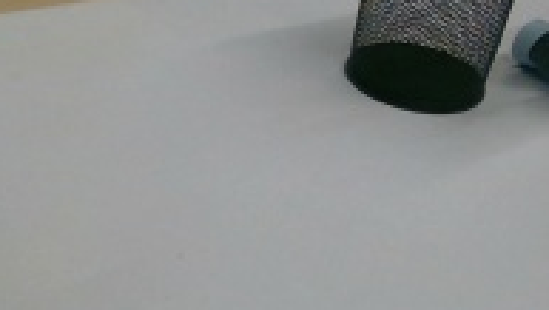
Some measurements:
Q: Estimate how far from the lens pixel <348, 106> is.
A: 0.353 m
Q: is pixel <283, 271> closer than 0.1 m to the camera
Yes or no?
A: No
